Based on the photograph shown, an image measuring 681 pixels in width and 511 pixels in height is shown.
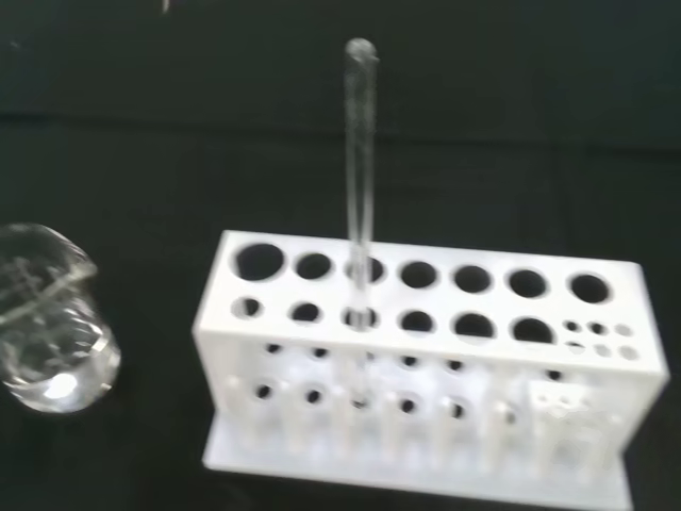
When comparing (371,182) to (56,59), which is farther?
(56,59)

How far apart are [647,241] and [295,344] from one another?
0.296m

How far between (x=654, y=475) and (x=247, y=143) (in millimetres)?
391

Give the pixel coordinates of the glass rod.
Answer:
(360, 180)

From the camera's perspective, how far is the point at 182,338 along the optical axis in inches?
16.79

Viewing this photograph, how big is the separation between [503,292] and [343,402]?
10.0cm

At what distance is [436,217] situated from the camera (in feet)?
1.638

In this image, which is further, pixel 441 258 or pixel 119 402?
pixel 119 402

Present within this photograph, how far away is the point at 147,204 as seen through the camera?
1.677 ft

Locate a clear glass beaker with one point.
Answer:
(48, 319)

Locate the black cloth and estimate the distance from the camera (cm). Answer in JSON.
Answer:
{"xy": [161, 117], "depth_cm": 58.7}

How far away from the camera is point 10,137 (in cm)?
56.9

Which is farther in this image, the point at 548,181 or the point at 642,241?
the point at 548,181

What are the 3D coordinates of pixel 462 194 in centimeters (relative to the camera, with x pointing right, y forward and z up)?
(9.4, 51.6, 5.0)

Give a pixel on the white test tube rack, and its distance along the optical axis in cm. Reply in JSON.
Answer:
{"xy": [427, 366], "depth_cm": 40.4}

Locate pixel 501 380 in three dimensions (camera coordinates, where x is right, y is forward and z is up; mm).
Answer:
(78, 322, -61)

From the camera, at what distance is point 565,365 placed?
0.310 m

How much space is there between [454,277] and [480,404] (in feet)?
0.277

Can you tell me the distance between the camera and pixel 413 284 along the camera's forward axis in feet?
1.252

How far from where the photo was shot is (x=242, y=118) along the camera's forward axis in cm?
58.5

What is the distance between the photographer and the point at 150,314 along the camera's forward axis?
1.444 feet
